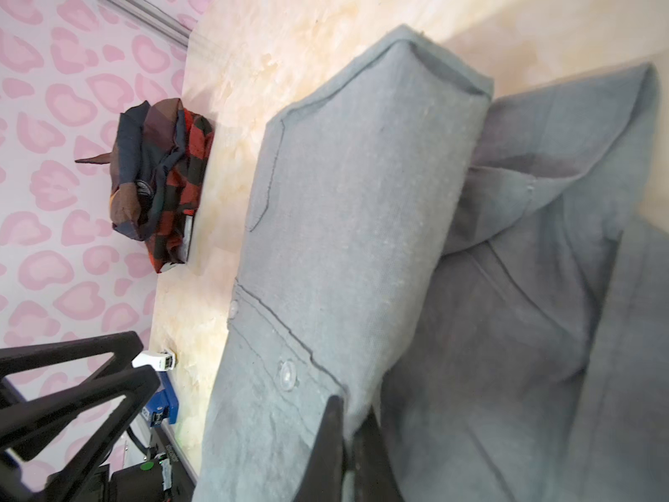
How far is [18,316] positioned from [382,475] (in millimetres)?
755

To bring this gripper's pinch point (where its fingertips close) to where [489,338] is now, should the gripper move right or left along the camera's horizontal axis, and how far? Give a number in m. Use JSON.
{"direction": "right", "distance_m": 0.061}

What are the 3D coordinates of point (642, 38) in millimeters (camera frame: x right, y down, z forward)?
(117, -75, 102)

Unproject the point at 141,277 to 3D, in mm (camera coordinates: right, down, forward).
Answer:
(-437, 57, 655)

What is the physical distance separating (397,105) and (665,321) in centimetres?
10.2

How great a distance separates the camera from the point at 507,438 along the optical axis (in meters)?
0.103

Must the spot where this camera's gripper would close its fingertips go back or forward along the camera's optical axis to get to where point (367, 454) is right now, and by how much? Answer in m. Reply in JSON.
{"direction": "back", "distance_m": 0.027}

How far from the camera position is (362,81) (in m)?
0.106

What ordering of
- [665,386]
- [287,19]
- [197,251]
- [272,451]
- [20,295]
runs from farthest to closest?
[20,295] > [197,251] > [287,19] > [272,451] > [665,386]

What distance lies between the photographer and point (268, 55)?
33.5 cm

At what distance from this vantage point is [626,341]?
0.085m

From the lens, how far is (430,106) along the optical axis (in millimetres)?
79

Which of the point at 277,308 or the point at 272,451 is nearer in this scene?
the point at 272,451

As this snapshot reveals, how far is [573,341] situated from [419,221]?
0.071 m

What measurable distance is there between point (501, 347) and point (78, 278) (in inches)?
29.54

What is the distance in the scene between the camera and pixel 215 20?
1.649 ft

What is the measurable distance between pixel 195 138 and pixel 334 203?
402 mm

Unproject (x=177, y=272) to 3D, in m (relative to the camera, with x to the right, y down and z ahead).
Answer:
(-0.271, 0.035, 0.500)

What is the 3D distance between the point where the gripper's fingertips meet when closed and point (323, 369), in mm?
15

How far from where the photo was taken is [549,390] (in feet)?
0.320

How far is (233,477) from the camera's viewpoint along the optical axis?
146mm

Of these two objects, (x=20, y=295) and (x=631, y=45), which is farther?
(x=20, y=295)

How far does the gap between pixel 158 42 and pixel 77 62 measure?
6.53 inches

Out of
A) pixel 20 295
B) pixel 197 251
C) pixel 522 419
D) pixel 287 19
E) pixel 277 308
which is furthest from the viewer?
pixel 20 295

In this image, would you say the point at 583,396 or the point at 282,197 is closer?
the point at 583,396

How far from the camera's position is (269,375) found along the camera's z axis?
139 millimetres

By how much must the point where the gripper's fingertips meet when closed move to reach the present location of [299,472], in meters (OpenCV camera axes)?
(-0.016, 0.027, 0.011)
